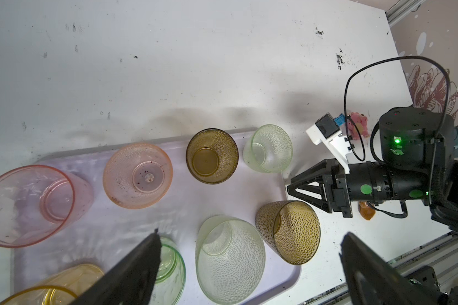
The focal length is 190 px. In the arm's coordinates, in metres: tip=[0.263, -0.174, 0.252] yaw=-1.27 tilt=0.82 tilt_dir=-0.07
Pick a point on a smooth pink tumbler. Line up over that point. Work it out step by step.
Smooth pink tumbler: pixel (39, 198)
Where the gripper would land: (196, 209)
Offset right in the picture ≈ -0.198 m
Offset up in the picture ≈ 0.019 m
Picture right, in the arm's axes = (cos(yaw), sin(yaw)) = (cos(-1.27), sin(-1.27)) = (0.296, -0.955)
Picture up, in the arm's axes = (-sin(yaw), cos(yaw)) = (0.955, 0.296)
Move = offset right · picture right + offset up · picture up = -0.198 · (0.296, -0.955) + 0.019 · (0.955, 0.296) = (-0.040, 0.195) m
Target = tip + move = (0.263, -0.174) + (-0.040, 0.195) = (0.223, 0.021) m
Distance to move = √((-0.040)² + 0.195²) = 0.199 m
Lined up before moving (within 0.02 m)? 0.199 ≥ 0.02, so no
